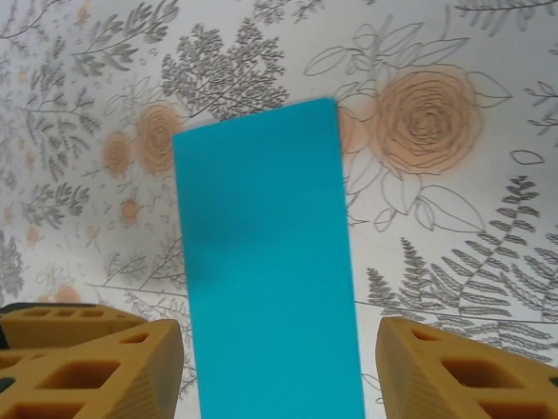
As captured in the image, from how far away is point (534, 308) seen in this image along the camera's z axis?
126 mm

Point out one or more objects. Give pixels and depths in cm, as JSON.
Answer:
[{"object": "paper strip", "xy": [268, 278], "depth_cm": 18.4}]

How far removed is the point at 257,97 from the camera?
6.98 inches

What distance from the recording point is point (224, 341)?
204mm

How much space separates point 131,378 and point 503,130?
13.0cm

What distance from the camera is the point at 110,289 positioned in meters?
0.260

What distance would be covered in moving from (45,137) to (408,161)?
277mm

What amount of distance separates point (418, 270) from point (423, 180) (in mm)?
35

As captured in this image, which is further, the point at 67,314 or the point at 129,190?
the point at 129,190

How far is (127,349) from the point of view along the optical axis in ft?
0.248

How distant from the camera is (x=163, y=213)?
0.222 meters

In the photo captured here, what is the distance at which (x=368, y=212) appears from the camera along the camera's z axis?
15.4cm

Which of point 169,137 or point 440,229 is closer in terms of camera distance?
point 440,229

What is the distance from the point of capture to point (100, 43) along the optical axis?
239mm

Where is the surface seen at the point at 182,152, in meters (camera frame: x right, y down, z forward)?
(-0.054, -0.032, 0.208)

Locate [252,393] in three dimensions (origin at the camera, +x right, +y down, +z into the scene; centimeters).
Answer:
(-1.4, 9.6, 19.7)

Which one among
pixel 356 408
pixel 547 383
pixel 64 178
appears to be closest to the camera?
pixel 547 383

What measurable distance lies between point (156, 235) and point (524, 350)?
19.0cm
